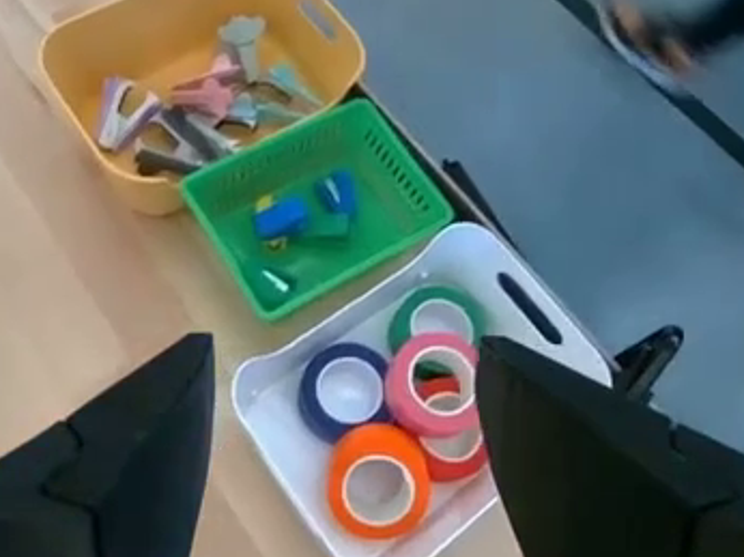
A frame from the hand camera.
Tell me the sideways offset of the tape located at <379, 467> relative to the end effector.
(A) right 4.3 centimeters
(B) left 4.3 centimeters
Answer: (A) right 4.3 centimeters
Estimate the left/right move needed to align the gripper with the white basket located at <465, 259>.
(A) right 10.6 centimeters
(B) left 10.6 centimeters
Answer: (A) right 10.6 centimeters
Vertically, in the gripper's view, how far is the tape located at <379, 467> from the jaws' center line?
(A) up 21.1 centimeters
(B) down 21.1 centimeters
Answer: (B) down 21.1 centimeters
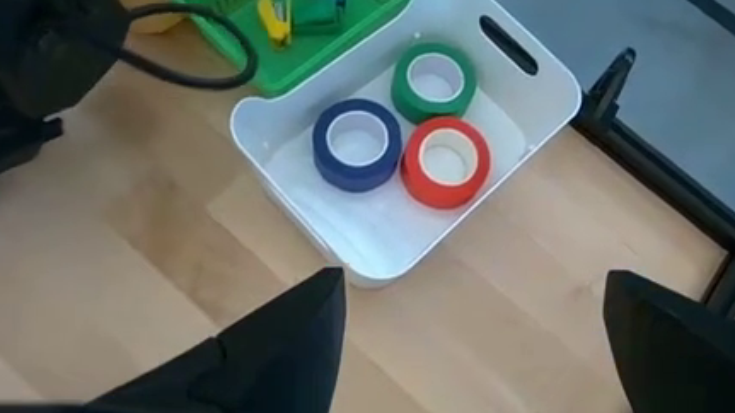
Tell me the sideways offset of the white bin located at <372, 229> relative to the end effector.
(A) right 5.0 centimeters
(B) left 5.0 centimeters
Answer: (B) left 5.0 centimeters
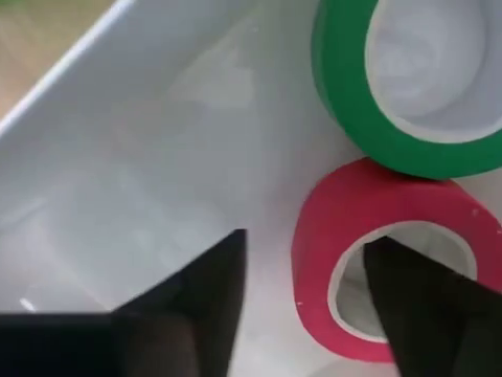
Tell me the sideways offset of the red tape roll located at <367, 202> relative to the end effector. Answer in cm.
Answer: right 1.2 centimeters
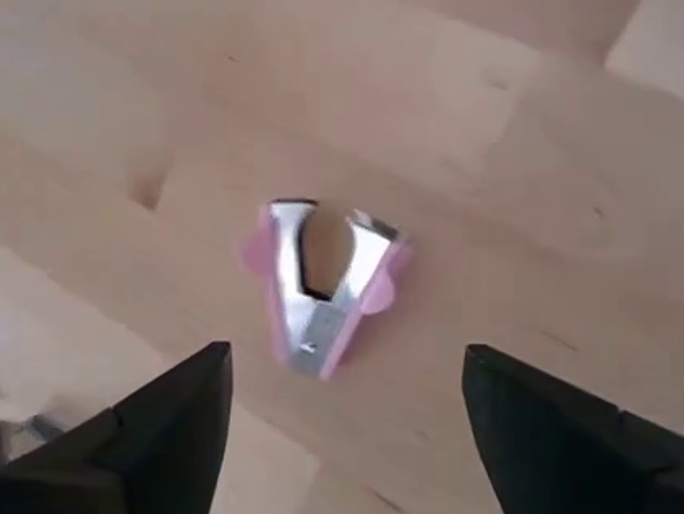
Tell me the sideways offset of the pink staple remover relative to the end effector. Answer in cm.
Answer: left 0.7 centimeters
